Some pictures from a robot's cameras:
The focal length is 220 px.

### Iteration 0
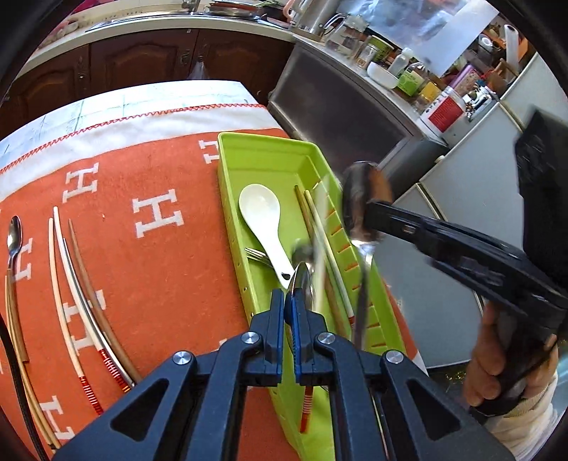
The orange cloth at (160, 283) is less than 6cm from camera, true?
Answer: no
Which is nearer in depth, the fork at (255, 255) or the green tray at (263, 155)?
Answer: fork

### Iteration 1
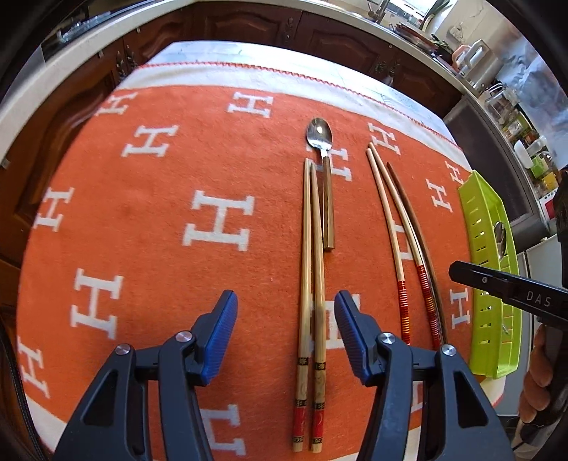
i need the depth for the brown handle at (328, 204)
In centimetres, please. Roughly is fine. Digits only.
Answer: 17
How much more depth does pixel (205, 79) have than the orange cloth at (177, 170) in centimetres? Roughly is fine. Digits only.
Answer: 5
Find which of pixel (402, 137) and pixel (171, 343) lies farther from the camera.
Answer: pixel (402, 137)
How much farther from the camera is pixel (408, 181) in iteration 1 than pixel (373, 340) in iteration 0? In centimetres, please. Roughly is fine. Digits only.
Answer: 5
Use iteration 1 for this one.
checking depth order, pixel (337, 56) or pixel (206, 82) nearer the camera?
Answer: pixel (206, 82)
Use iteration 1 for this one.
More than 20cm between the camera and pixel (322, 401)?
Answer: no
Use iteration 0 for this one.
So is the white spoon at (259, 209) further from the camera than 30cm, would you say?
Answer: no
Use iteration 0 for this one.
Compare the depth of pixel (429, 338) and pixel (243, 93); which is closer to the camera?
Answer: pixel (243, 93)
